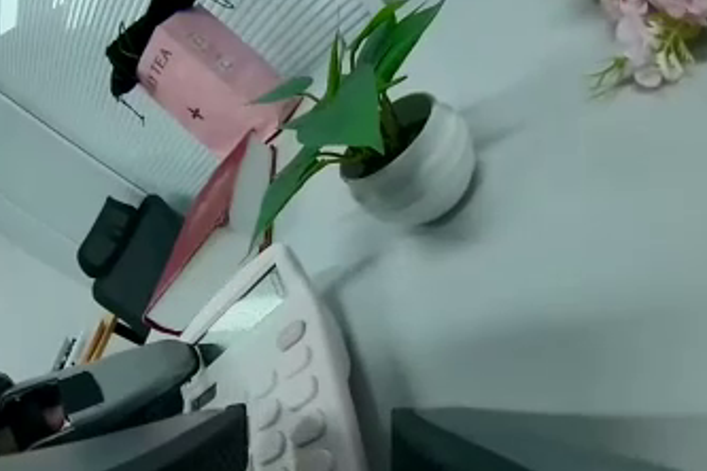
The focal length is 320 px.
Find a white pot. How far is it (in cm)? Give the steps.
Location: (425, 179)
Edge pixels: (379, 217), (455, 114)
Span in pixels = √((455 - 379)² + (217 - 114)²) = 128 px
Actual span ≈ 5.4 cm
Depth = focal length · actual span / span in pixels = 320 · 5.4 / 128 = 13.5 cm
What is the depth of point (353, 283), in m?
0.178
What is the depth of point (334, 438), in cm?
10.0
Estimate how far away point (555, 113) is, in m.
0.127
